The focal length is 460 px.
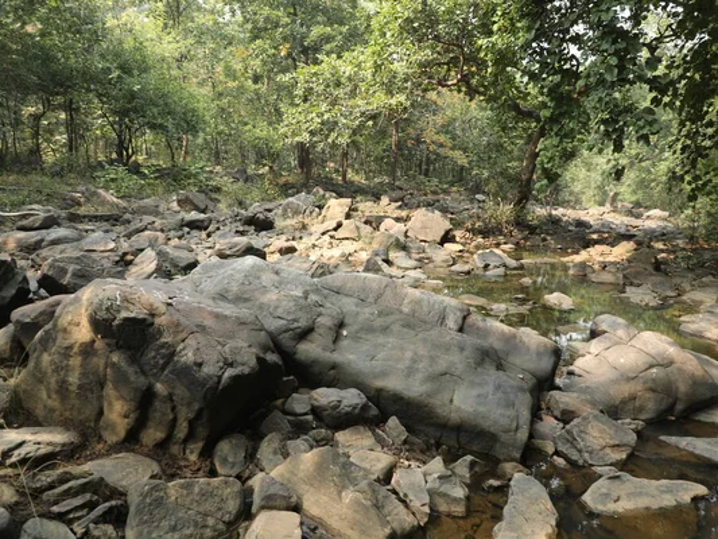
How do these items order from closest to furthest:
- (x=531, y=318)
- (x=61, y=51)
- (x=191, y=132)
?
(x=531, y=318), (x=61, y=51), (x=191, y=132)

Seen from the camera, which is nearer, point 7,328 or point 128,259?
point 7,328

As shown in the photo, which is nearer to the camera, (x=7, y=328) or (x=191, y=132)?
(x=7, y=328)

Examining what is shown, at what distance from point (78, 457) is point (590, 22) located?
6.06 meters

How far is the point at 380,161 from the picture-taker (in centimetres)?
3358

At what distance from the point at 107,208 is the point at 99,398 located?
45.0ft

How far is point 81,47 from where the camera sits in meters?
17.5

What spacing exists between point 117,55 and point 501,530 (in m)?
21.9

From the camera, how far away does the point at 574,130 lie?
544cm

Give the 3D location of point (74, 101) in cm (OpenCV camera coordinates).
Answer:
(-1239, -731, 1999)

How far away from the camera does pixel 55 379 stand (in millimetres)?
3276

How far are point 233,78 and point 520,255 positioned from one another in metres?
19.7

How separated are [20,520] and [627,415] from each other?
15.9ft

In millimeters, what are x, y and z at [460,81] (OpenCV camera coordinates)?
(2997, -5569, 13502)

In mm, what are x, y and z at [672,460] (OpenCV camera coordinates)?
(2645, 1606, 3824)

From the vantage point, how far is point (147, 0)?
29183mm

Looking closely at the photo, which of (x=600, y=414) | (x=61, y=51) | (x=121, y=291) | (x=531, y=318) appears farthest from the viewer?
(x=61, y=51)

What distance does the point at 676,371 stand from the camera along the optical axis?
15.1ft

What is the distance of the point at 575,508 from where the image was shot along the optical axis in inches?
128

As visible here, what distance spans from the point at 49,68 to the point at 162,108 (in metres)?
4.11

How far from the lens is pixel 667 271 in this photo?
10.5 meters

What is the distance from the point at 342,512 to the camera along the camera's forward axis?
283 cm
